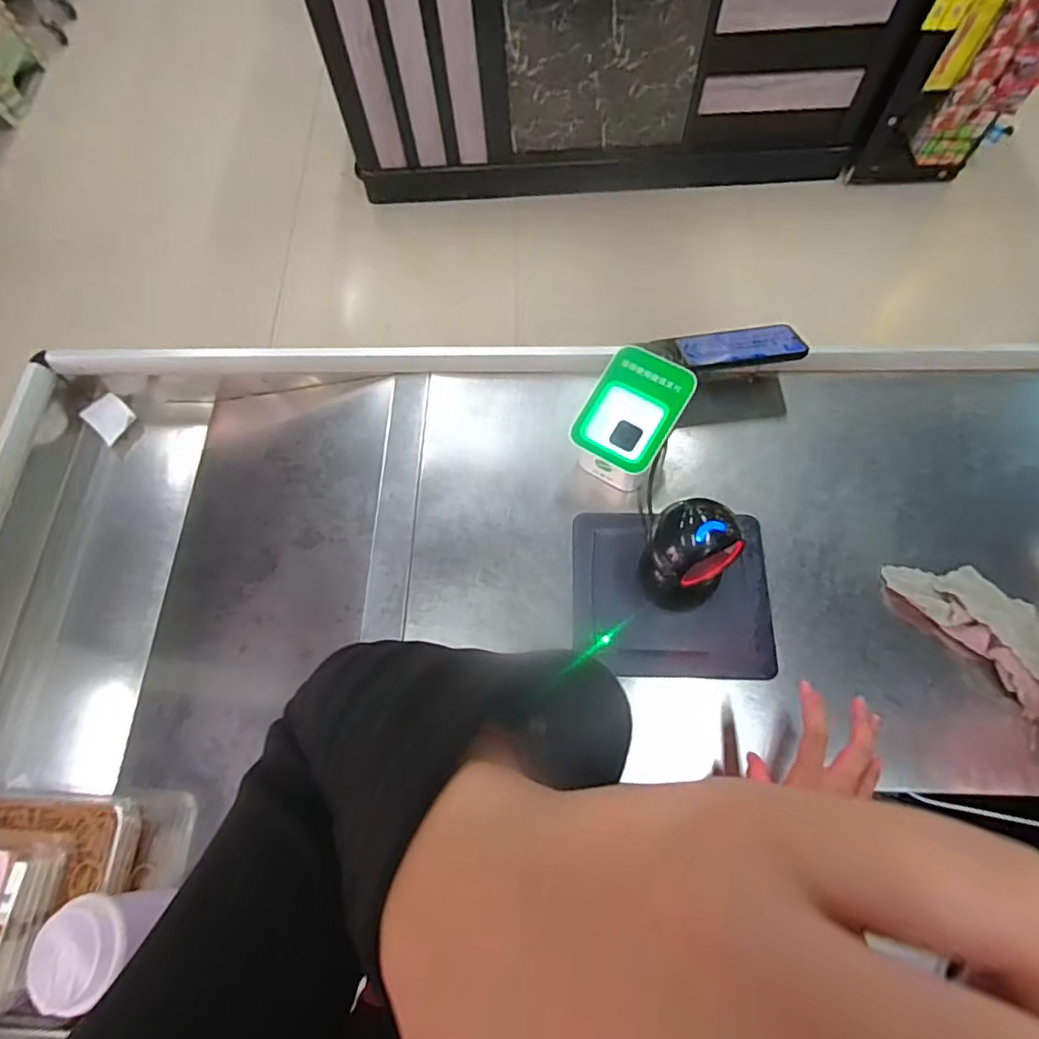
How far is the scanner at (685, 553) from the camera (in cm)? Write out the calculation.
Endpoints: (692, 497), (691, 607)
Real span ≈ 12.0 cm
Span in pixels = √((692 − 691)² + (607 − 497)²) = 110 px
Focal length ≈ 590 px
Depth = focal length × real span / span in pixels = 590 × 12.0 / 110 = 64.4 cm
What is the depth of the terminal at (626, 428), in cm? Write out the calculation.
Endpoints: (665, 357), (594, 477)
Real span ≈ 17.3 cm
Span in pixels = √((665 − 594)² + (477 − 357)²) = 139 px
Depth = focal length × real span / span in pixels = 590 × 17.3 / 139 = 73.4 cm
